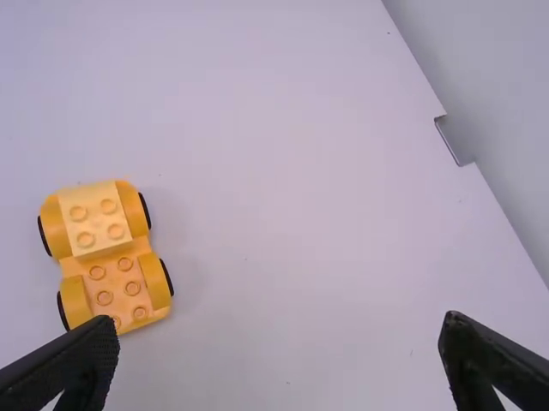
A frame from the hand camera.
Prompt: How far off is pixel (x=58, y=234) from whoever took this picture? Use a full sentence.
Response: The distance from the camera to pixel (x=58, y=234) is 18.8 cm.

Prompt: Range to pixel (x=157, y=128)? Use a full sentence.
Response: Pixel (x=157, y=128) appears at a camera distance of 26.5 cm.

Prompt: How far is the lighter yellow block at (x=95, y=218) from me, looking through this camera? Use a full sentence.
Response: In camera coordinates, the lighter yellow block at (x=95, y=218) has a depth of 19.1 cm.

Prompt: please estimate depth for pixel (x=467, y=229)
Use a full sentence.
Response: The camera's distance to pixel (x=467, y=229) comes out to 35.1 cm.

Prompt: Is pixel (x=151, y=344) more in the foreground than pixel (x=155, y=59)?
Response: Yes

Prompt: If I'm looking through this camera, how far away is pixel (x=194, y=298)? Use a full sentence.
Response: Pixel (x=194, y=298) has a depth from the camera of 23.3 cm.

Prompt: What is the distance between the camera and pixel (x=94, y=34)? Use a full sentence.
Response: From where the picture was taken, pixel (x=94, y=34) is about 27.2 cm away.

